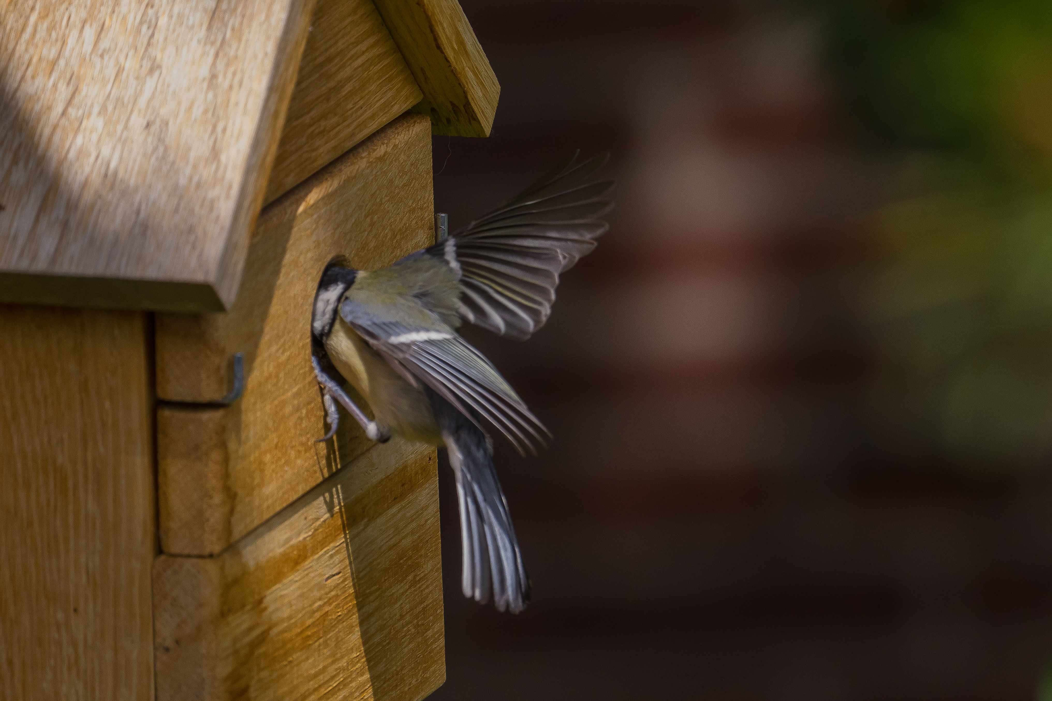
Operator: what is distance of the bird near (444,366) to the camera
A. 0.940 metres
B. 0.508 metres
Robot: B.
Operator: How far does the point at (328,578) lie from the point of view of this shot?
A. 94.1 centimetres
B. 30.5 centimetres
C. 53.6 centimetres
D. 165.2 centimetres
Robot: C.
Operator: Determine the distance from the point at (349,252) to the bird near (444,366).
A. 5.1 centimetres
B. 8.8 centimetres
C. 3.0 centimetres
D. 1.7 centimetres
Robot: A.
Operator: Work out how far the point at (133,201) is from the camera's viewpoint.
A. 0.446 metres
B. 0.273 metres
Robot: A.
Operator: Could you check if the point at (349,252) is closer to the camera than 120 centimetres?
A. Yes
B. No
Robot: A.
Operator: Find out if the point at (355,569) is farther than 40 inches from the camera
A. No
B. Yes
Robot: A.
